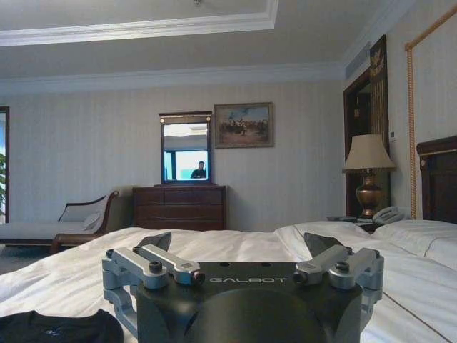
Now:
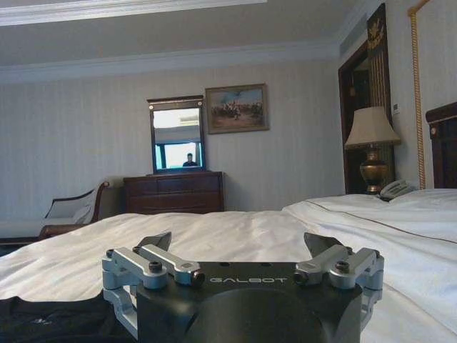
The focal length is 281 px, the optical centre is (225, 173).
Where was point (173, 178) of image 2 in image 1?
[180, 190]
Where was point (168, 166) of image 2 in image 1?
[177, 176]
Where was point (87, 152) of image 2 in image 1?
[100, 161]
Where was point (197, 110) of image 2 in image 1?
[206, 125]
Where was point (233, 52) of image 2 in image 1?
[243, 71]
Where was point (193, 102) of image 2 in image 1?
[202, 117]
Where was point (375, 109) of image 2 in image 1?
[372, 137]
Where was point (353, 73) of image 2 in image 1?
[359, 95]
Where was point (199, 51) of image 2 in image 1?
[210, 69]
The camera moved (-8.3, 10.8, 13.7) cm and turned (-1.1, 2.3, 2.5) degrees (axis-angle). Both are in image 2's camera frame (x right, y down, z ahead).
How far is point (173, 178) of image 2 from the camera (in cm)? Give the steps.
Match in image 1: (180, 190)
Lens distortion: small
With the camera's turn undone = (180, 190) rotated by (1.1, -2.3, -2.5) degrees = (169, 187)
Shift in y = 187 - 178 = 9 px, too small to triangulate
Depth: about 313.8 cm
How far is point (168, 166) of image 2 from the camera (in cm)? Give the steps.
Match in image 1: (177, 176)
Lens distortion: small
With the camera's turn undone = (177, 176) rotated by (1.1, -2.3, -2.5) degrees = (165, 173)
Shift in y = 173 - 166 = 7 px, too small to triangulate
Depth: about 357.3 cm
